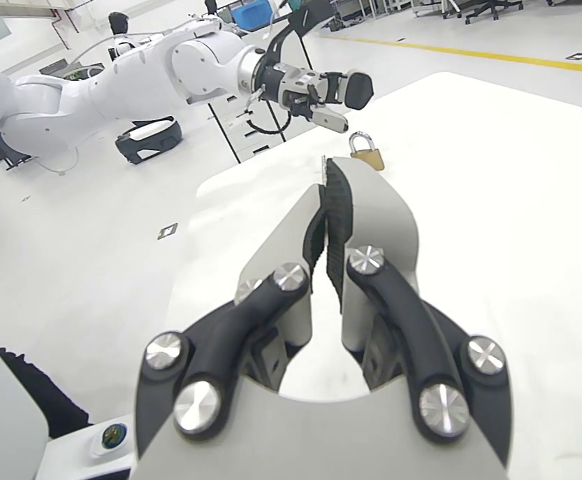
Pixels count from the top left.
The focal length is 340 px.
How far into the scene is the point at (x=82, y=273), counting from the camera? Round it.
The point at (x=82, y=273) sits about 261 centimeters away.
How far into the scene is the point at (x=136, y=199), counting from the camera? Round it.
The point at (x=136, y=199) sits about 346 centimeters away.
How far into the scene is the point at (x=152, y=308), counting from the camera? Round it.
The point at (x=152, y=308) sits about 192 centimeters away.
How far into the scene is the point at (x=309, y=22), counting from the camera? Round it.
The point at (x=309, y=22) sits about 37 centimeters away.
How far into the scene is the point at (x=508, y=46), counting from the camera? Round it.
The point at (x=508, y=46) sits about 265 centimeters away.
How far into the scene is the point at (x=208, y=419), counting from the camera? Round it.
The point at (x=208, y=419) sits about 6 centimeters away.
